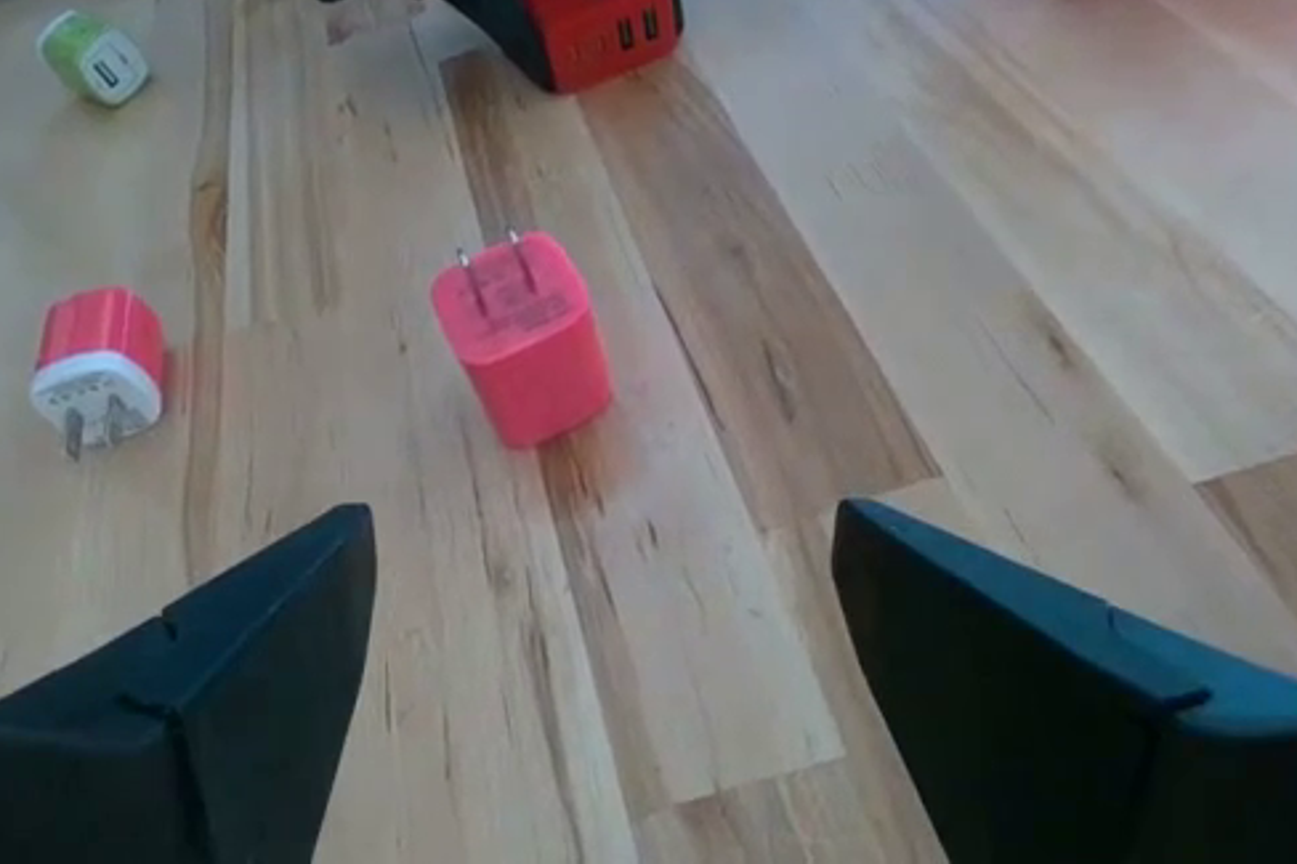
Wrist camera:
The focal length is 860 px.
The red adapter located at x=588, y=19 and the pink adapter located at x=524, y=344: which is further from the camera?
The red adapter.

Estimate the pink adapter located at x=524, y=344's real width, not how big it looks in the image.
3.1 centimeters.

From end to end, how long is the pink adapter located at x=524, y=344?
4.9 centimeters.

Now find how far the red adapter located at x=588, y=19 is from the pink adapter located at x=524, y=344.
15.5 centimeters.

